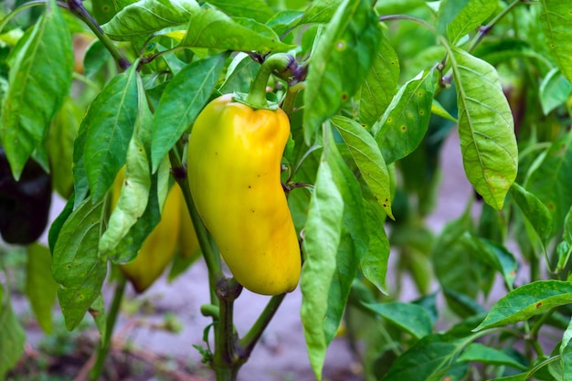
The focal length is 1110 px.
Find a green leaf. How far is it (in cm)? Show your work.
Position in the image: (132, 182)
Edge pixels: (106, 257), (139, 79)
Size in pixels = sqrt((139 - 106)^2 + (257 - 79)^2) = 181 px
Real size ≈ 10.3 cm
Depth = focal length * real size / size in pixels = 1110 * 10.3 / 181 = 63.2 cm
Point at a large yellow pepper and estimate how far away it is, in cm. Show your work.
Position in the image: (246, 193)
Edge pixels: (222, 96), (270, 293)
Size in pixels = sqrt((270 - 222)^2 + (293 - 96)^2) = 203 px
Real size ≈ 12.1 cm
Depth = focal length * real size / size in pixels = 1110 * 12.1 / 203 = 66.2 cm
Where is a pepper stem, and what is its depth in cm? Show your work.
Position in the image: (263, 78)
Edge pixels: (249, 105), (283, 53)
Size in pixels = sqrt((283 - 249)^2 + (105 - 53)^2) = 62 px
Real size ≈ 3.7 cm
Depth = focal length * real size / size in pixels = 1110 * 3.7 / 62 = 66.2 cm
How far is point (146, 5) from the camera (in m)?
0.657
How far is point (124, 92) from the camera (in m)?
0.656
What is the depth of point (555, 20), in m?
0.704
